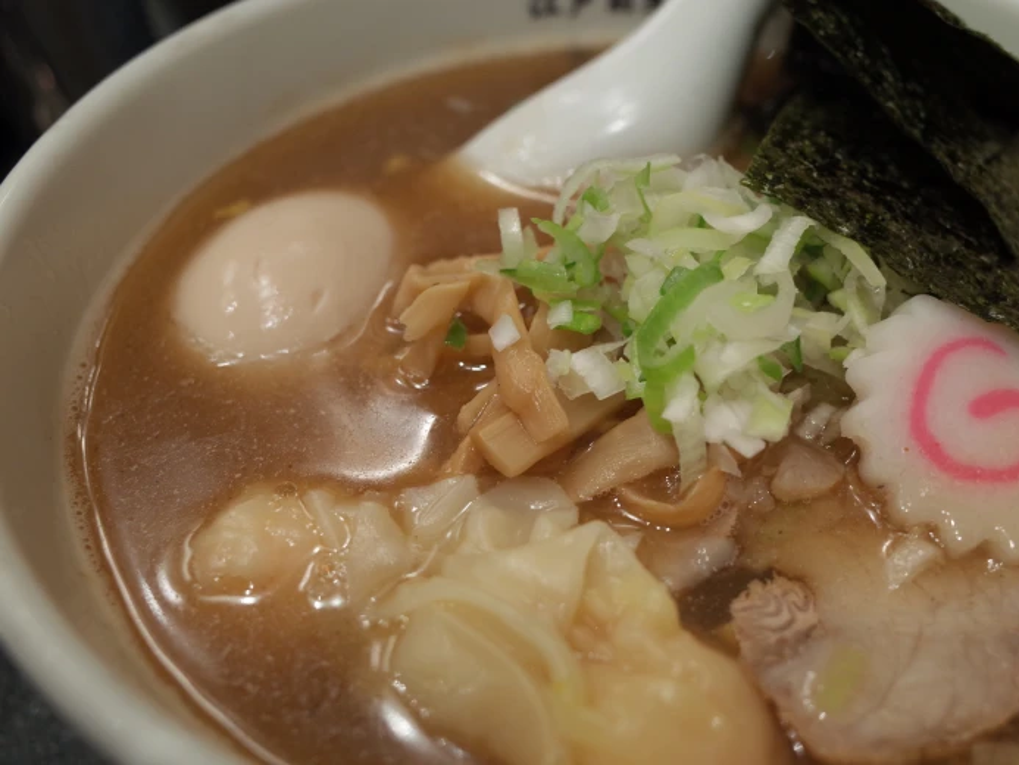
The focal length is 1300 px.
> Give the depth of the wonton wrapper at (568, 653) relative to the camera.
From where the picture was taken, the wonton wrapper at (568, 653) is about 21.2 cm away.
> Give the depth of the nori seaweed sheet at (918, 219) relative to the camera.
From where the picture was taken, the nori seaweed sheet at (918, 219) is about 25.7 cm away.
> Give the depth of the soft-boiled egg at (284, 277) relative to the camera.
From where the picture was taken, the soft-boiled egg at (284, 277) is about 26.6 cm away.
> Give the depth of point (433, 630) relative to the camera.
From where the picture was taken, point (433, 630) is about 21.3 cm away.
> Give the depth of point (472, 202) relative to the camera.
From where the picture was taken, point (472, 202) is about 29.7 cm away.
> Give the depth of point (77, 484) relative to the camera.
From where the picture was taken, point (77, 484) is about 23.5 cm away.
